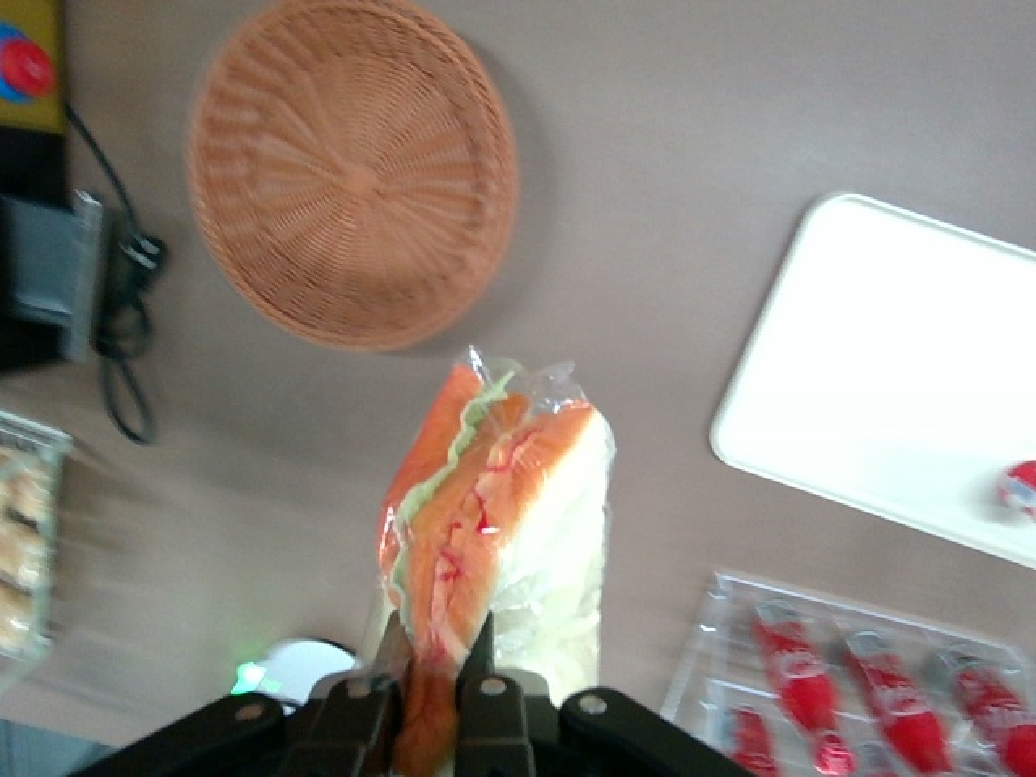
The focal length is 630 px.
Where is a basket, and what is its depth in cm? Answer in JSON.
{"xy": [348, 170], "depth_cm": 57.0}
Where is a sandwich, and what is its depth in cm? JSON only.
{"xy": [502, 526], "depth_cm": 14.7}
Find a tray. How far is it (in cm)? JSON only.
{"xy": [883, 381], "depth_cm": 57.1}
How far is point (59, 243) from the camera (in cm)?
56.7
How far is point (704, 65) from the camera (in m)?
0.521
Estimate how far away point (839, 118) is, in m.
0.519
